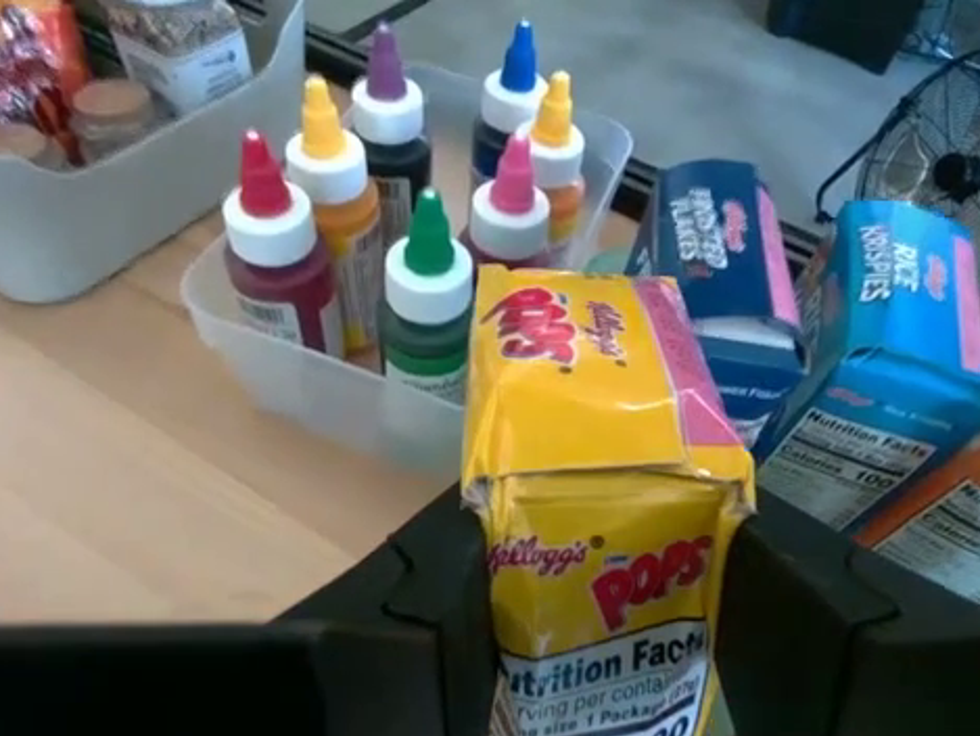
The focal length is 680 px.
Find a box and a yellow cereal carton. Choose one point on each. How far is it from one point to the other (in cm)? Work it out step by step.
Box: at (707, 239), depth ~ 18.3 cm
Yellow cereal carton: at (607, 456), depth ~ 8.3 cm
Difference in the image plane ~ 5.9 cm
Depth difference = 18.3 - 8.3 = 10.0 cm
Straight-line distance = sqrt(difference in the image plane**2 + depth difference**2) = sqrt(5.9**2 + 10.0**2) = 11.6 cm
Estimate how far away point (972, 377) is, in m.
0.17
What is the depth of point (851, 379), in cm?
17.3
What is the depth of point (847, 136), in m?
2.06
